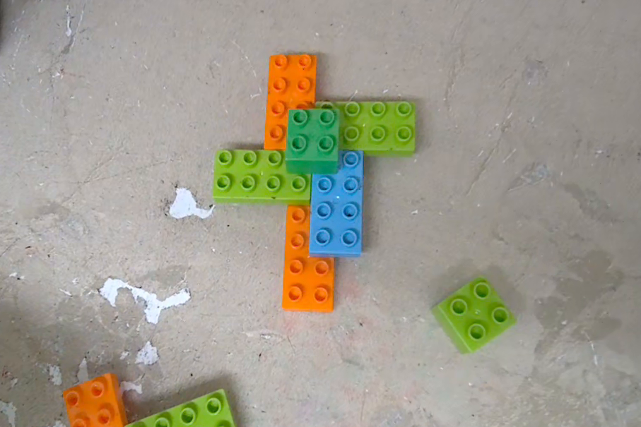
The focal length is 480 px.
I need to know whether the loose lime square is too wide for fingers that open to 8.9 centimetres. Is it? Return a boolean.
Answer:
false
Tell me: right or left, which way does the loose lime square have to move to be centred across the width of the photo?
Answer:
left
